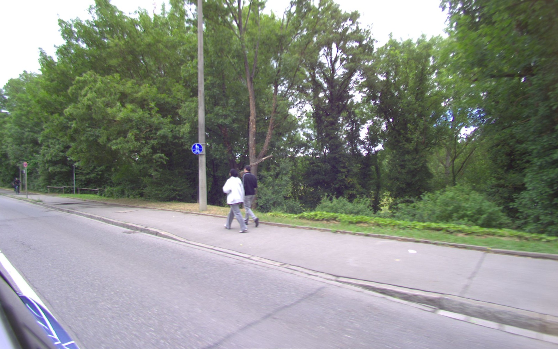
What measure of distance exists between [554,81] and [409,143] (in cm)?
1517

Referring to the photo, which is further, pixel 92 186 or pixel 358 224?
pixel 92 186

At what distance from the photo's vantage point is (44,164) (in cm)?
3012

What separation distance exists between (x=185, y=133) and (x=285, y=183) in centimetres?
528

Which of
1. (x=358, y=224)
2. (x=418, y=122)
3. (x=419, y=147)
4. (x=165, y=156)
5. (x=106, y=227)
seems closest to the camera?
(x=358, y=224)

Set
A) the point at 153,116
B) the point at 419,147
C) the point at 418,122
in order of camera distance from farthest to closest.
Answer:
1. the point at 418,122
2. the point at 419,147
3. the point at 153,116

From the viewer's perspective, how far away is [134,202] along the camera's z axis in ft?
60.0

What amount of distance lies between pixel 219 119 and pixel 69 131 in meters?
8.13

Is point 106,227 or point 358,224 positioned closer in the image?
point 358,224

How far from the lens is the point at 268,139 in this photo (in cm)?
1599

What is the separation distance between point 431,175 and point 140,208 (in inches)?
792

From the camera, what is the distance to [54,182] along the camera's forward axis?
32112 millimetres

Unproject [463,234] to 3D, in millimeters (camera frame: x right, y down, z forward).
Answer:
(4231, 1326, 6484)

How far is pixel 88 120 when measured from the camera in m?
14.1

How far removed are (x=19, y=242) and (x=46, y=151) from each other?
1111 inches

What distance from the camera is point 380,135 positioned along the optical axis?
1067 inches

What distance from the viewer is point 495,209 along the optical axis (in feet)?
28.3

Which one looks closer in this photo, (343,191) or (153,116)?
(153,116)

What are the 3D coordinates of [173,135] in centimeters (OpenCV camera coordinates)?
(-530, -193, 1525)

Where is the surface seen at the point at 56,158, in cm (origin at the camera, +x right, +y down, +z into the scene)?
(-2215, -154, 2949)

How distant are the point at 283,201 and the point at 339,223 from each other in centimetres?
567

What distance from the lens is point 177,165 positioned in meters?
17.8

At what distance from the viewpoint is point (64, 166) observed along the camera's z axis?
3288cm
